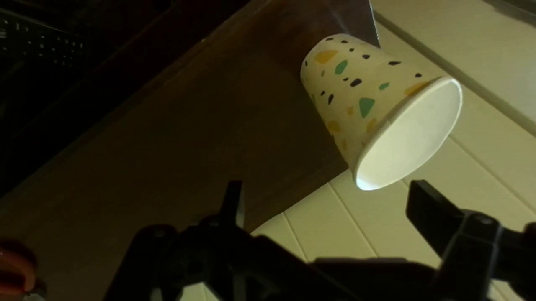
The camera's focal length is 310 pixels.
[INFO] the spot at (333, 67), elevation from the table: 32 mm
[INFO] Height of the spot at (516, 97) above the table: 38 mm
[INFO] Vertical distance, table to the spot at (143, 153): 0 mm
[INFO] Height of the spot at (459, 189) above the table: 95 mm
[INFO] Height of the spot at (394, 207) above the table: 74 mm
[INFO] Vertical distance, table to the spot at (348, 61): 37 mm
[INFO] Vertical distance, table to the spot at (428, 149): 104 mm
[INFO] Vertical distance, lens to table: 206 mm
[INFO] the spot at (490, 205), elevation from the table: 128 mm
